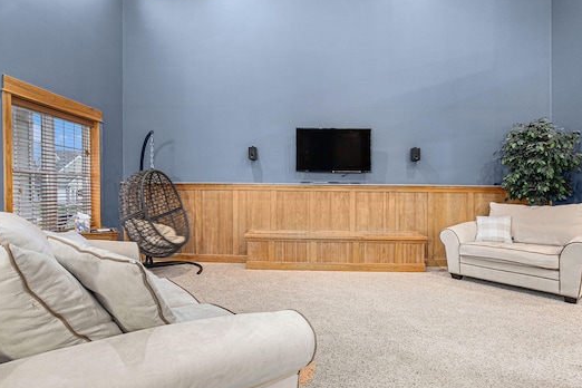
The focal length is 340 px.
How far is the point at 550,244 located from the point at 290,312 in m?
3.79

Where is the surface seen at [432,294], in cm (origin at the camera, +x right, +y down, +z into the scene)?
(139, 99, 341)

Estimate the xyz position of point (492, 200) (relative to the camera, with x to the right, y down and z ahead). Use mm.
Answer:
(2761, 81, 4734)

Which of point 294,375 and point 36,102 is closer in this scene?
point 294,375

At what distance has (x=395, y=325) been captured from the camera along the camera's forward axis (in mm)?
2653

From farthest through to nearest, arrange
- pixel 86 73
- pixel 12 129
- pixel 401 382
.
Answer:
pixel 86 73 → pixel 12 129 → pixel 401 382

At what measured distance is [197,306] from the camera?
1741 mm

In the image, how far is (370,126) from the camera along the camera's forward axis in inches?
190

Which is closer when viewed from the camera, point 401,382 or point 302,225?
point 401,382

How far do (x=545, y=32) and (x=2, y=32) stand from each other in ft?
20.8

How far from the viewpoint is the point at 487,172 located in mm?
4762

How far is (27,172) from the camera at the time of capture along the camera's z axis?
3419mm

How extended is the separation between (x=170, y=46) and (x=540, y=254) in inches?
205

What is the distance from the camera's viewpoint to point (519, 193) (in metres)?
4.29

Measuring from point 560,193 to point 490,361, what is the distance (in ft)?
9.85

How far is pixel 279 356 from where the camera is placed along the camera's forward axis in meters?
1.05

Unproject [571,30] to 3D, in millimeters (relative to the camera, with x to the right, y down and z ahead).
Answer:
(3551, -2073, 4342)

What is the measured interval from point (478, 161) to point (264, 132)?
119 inches

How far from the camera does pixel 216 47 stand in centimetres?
488

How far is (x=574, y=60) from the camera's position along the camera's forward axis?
429cm

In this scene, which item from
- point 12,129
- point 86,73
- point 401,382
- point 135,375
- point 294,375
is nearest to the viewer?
point 135,375

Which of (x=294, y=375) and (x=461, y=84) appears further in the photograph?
(x=461, y=84)

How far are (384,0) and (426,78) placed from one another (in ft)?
4.11
